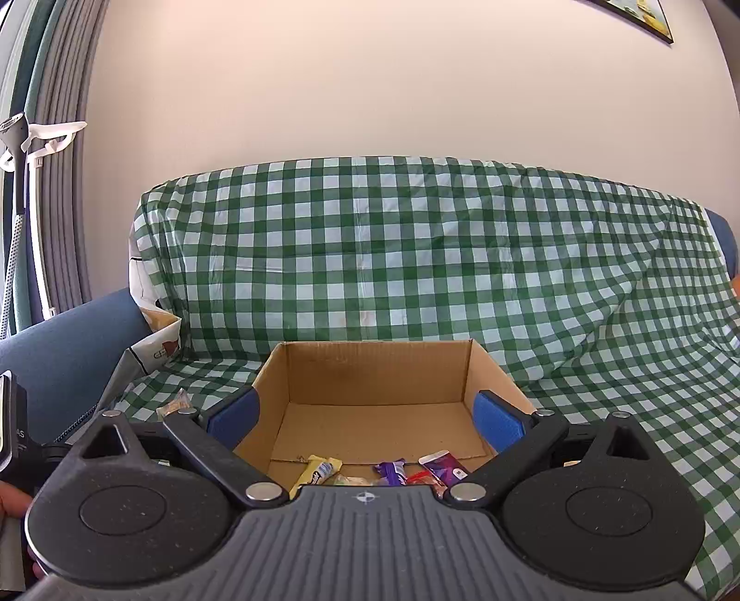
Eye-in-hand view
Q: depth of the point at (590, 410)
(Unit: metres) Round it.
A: about 0.49 metres
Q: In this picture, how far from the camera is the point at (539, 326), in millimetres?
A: about 659 millimetres
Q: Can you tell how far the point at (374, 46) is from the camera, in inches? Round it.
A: about 29 inches
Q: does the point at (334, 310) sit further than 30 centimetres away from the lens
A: yes
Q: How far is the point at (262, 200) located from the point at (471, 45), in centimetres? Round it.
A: about 74 centimetres
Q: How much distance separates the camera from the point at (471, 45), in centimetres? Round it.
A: about 74 centimetres
